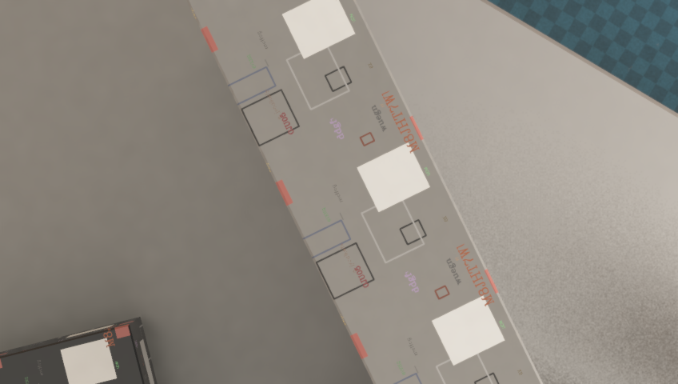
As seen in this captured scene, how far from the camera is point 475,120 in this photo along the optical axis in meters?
1.076

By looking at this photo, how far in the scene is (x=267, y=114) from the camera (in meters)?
0.772

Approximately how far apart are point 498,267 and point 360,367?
0.082 metres

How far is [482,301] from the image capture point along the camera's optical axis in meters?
0.772

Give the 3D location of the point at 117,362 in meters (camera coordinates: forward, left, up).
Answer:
(1.018, 0.101, -0.078)

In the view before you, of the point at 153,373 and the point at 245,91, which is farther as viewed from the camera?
the point at 153,373

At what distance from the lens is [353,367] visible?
3.531 ft

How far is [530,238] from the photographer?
1.076m

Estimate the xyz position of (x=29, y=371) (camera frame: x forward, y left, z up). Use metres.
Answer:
(1.018, 0.141, -0.082)

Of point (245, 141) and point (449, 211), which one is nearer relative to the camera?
point (449, 211)

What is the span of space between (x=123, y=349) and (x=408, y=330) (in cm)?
27.6

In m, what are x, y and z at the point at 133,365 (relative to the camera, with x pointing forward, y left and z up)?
(1.018, 0.094, -0.079)

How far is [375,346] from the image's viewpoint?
772 mm

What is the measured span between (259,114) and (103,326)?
318mm

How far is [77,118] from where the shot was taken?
1076 millimetres

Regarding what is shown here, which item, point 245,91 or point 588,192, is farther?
point 588,192

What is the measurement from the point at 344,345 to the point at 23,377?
15.8cm

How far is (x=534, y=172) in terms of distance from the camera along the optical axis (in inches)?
42.36

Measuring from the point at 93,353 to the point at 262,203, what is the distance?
0.116 m

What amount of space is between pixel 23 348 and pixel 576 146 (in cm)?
28.0

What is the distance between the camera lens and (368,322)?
30.39 inches
